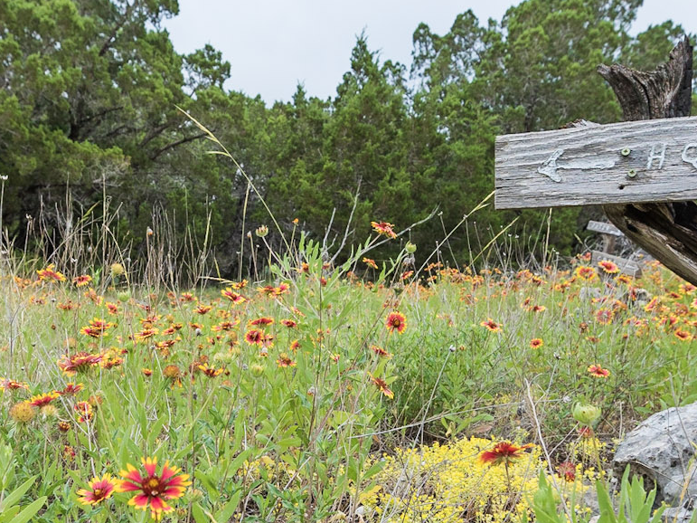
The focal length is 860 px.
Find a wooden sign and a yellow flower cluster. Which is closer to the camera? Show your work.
Wooden sign: at (628, 162), depth ~ 163.6 cm
Yellow flower cluster: at (456, 500), depth ~ 141.1 cm
Comparison: 141.1 < 163.6
Closer: yellow flower cluster
